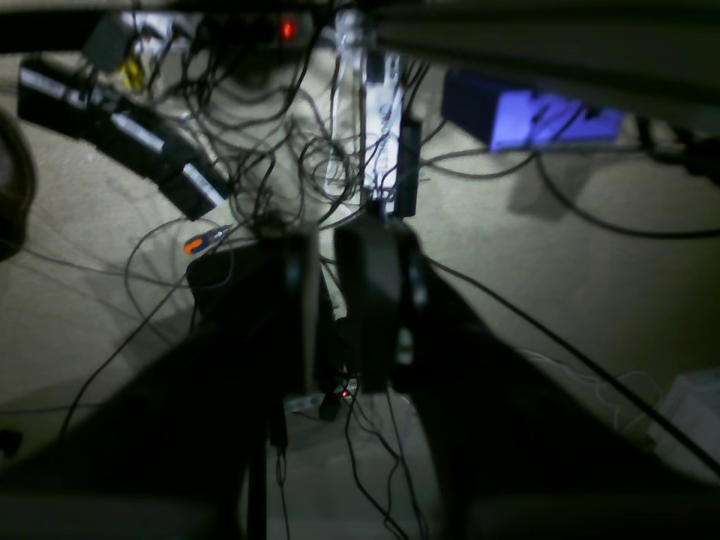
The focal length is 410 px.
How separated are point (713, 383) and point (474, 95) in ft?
5.665

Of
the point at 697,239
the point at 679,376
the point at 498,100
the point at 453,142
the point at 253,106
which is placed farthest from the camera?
the point at 679,376

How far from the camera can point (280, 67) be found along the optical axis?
2.391ft

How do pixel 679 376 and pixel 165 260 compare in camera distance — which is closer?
pixel 165 260

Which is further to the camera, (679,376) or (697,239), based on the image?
(679,376)

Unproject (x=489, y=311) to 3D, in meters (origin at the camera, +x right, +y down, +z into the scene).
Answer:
(0.374, 0.121, 1.186)

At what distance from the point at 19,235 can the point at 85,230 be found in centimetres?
12.4

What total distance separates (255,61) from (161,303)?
0.570 metres

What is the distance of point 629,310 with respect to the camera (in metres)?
1.256

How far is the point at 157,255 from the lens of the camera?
88.5 cm

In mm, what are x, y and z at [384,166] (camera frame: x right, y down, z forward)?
(48, -205, 809)

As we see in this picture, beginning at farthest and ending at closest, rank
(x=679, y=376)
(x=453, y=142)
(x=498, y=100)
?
(x=679, y=376) > (x=453, y=142) > (x=498, y=100)

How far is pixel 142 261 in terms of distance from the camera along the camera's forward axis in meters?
0.886

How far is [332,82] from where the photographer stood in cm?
75.3

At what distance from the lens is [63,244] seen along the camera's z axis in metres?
0.840

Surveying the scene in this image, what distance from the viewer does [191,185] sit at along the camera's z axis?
0.781 m

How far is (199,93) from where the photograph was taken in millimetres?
726

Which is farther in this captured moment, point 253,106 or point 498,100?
point 253,106

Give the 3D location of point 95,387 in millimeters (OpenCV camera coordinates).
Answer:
(-687, 305, 1039)

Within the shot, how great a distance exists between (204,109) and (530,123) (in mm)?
640

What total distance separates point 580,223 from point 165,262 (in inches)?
40.58

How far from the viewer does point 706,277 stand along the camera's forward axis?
1.232 meters

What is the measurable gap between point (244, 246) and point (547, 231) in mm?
770
